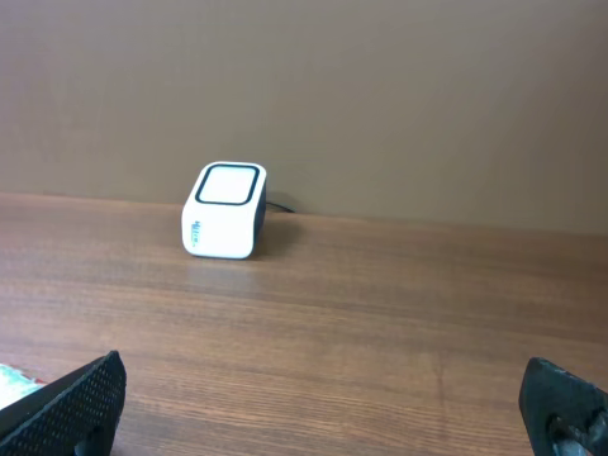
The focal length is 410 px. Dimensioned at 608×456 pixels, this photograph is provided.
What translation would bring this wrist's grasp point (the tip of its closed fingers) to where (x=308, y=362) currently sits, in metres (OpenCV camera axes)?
(0.000, 0.083, 0.263)

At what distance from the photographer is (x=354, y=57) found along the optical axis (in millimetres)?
531

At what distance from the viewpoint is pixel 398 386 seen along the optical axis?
33.3 cm

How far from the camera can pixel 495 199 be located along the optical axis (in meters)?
0.584

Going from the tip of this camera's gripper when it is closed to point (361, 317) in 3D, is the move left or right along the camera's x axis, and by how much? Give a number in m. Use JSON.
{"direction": "right", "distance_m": 0.055}

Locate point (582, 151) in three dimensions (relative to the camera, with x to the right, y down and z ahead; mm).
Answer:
(378, -104, 536)

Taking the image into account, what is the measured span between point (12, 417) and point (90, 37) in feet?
2.084

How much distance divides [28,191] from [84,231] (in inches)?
8.26

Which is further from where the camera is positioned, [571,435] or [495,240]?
[495,240]

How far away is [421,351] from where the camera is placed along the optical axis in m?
0.370

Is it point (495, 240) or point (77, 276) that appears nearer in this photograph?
point (77, 276)

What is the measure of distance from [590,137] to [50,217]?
76.8 centimetres

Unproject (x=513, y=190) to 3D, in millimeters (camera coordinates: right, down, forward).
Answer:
(302, -54, 574)

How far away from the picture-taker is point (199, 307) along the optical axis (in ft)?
1.404

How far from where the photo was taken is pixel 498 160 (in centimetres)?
55.9

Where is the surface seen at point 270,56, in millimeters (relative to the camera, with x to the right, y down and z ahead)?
(-44, -228, 547)

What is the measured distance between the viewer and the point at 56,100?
0.622 metres

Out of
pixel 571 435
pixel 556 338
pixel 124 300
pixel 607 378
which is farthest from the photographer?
pixel 124 300

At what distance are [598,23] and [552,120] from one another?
119 millimetres

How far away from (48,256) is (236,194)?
0.240 m

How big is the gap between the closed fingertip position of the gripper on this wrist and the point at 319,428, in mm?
231

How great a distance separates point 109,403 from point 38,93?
0.679 m

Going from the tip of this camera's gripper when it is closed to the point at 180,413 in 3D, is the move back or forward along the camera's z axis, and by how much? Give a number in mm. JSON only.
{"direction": "forward", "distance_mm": 214}

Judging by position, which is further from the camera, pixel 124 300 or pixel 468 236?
pixel 468 236

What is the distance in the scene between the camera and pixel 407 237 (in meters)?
0.575

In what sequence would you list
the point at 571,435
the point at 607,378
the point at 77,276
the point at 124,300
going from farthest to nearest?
the point at 77,276 → the point at 124,300 → the point at 607,378 → the point at 571,435

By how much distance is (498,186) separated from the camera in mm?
575
